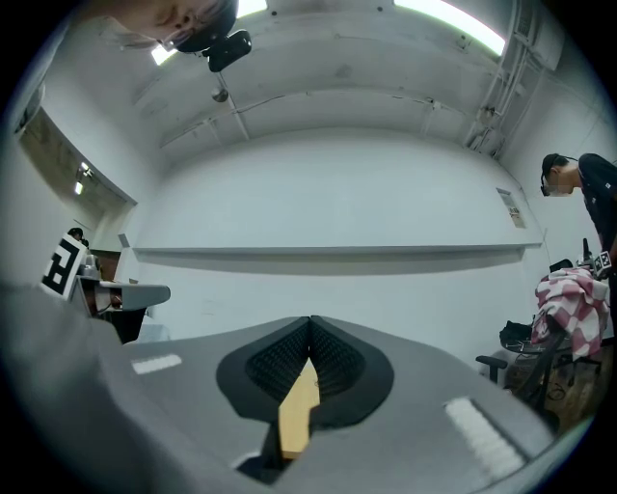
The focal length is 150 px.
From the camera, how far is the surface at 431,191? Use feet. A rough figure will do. 3 ft
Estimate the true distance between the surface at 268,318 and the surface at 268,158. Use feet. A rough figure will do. 5 ft
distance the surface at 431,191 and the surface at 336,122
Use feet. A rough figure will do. 4 ft
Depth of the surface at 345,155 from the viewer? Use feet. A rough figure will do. 4 ft
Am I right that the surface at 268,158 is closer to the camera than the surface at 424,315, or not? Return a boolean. false
